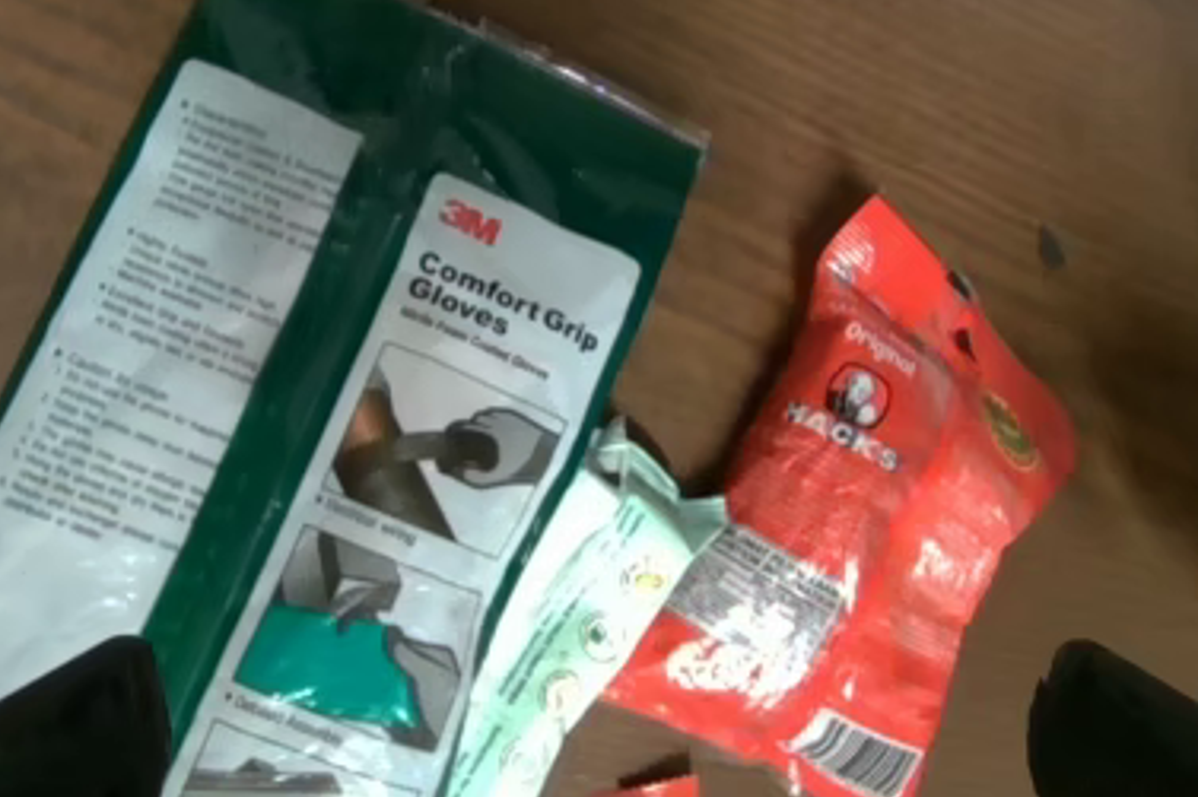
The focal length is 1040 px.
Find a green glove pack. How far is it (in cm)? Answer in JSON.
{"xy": [284, 442], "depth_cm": 24.8}
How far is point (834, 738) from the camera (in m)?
0.291
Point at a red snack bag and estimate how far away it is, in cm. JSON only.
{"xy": [907, 449], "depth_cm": 28.8}
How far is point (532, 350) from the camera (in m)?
0.261
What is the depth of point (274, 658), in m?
0.237
